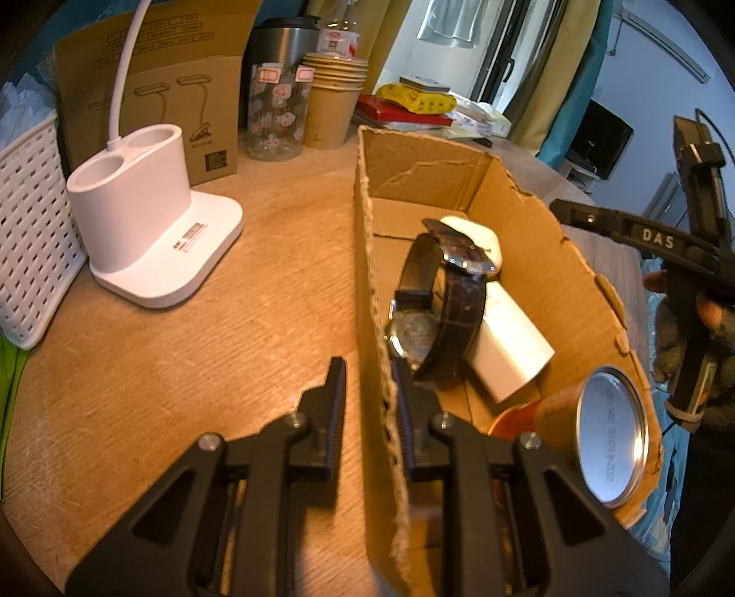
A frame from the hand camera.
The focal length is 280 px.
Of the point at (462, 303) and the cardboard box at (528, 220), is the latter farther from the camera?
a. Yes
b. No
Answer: a
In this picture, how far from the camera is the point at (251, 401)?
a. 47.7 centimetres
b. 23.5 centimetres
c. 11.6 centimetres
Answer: c
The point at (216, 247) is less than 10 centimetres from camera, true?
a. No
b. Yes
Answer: a
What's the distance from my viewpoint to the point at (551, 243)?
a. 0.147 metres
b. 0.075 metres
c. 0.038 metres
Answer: a
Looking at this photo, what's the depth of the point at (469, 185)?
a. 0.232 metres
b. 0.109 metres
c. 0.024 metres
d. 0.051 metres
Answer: a
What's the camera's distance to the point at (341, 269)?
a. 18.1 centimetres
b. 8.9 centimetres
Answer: a
